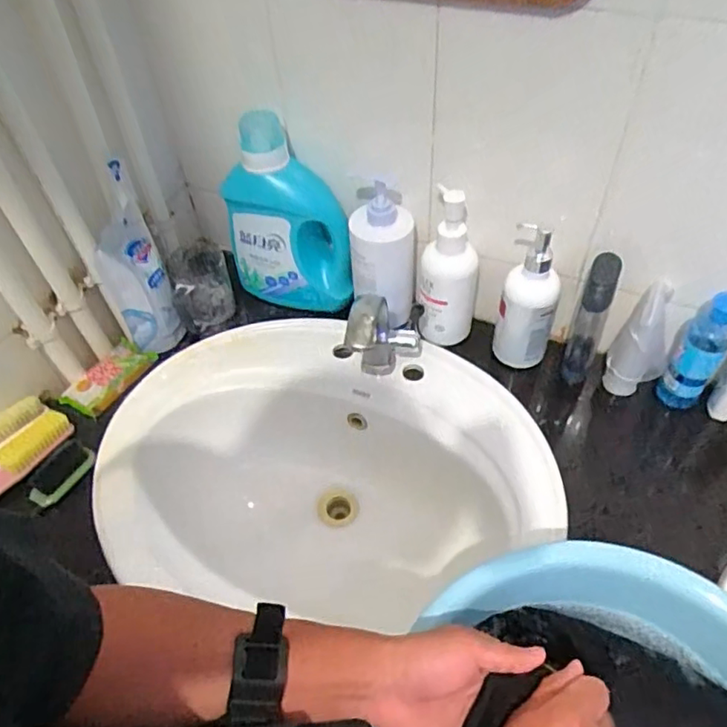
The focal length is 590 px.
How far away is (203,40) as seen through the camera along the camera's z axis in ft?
2.61

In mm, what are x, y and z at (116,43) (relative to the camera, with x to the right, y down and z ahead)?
(-317, -411, 763)

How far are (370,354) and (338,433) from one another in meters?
0.12

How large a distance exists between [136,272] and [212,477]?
0.942 ft

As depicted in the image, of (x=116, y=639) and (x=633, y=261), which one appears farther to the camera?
(x=633, y=261)

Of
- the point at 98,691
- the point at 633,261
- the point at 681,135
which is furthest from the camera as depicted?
the point at 633,261

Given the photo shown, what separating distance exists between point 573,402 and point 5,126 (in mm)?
741

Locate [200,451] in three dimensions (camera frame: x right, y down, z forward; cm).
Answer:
(-21.8, 11.9, 79.8)

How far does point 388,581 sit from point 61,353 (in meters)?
0.51

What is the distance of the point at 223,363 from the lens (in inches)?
32.31

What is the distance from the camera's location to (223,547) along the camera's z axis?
2.633 feet

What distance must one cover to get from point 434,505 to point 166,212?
1.824 feet

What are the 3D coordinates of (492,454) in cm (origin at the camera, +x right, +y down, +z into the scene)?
(15.0, 10.6, 68.7)

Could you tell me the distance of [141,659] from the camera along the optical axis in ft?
1.27

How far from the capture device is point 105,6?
2.378ft

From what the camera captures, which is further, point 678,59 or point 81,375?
point 81,375

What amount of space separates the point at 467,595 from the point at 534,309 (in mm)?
362

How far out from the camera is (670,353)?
710mm

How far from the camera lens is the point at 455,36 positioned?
594 millimetres

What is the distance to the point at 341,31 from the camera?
2.255 feet

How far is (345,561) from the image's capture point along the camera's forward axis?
0.77 metres

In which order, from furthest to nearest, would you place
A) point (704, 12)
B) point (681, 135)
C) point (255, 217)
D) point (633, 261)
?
point (255, 217), point (633, 261), point (681, 135), point (704, 12)

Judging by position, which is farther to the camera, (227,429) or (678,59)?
(227,429)
